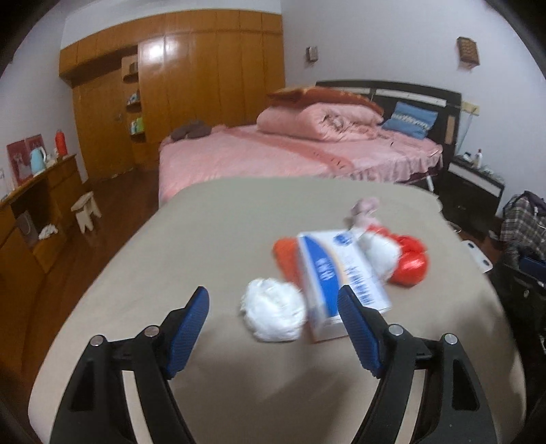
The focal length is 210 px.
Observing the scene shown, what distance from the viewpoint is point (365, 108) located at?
109.2cm

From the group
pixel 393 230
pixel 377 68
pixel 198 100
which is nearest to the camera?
pixel 393 230

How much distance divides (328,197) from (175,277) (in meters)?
0.282

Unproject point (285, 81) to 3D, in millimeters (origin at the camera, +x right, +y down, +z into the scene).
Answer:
(203, -2539, 2836)

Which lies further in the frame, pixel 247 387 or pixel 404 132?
pixel 404 132

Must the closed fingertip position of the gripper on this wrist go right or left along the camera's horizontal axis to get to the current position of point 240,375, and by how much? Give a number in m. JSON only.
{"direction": "left", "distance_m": 0.025}

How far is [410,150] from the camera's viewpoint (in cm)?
109.6

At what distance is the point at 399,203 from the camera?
34.9 cm

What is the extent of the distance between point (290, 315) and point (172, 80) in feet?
10.625

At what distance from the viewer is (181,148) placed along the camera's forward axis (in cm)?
118.7

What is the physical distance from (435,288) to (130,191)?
2722mm

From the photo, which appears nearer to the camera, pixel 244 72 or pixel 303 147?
pixel 303 147

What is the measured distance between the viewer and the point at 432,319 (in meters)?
0.154

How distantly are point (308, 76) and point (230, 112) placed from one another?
1290 mm

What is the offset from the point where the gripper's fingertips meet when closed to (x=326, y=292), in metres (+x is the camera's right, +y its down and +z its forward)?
(0.040, 0.010, 0.018)

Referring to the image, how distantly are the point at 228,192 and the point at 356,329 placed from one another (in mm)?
365

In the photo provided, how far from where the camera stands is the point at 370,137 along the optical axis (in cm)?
119.7

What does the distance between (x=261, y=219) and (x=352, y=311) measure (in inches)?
9.56

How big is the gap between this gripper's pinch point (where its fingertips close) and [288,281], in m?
0.080

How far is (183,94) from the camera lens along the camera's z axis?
7.465 feet

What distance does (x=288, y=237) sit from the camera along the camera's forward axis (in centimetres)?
27.9

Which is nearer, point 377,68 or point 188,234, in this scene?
point 188,234

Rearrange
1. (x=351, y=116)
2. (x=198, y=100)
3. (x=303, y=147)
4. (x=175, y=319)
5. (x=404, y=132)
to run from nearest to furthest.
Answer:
1. (x=175, y=319)
2. (x=303, y=147)
3. (x=351, y=116)
4. (x=404, y=132)
5. (x=198, y=100)

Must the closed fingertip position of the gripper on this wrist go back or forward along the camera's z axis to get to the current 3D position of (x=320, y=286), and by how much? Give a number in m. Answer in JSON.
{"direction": "forward", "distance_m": 0.024}

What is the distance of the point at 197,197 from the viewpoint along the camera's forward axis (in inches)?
15.59

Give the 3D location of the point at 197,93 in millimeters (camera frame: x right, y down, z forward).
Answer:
(-1080, -1991, 2367)

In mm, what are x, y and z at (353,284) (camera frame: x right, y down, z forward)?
(63, 40, 152)
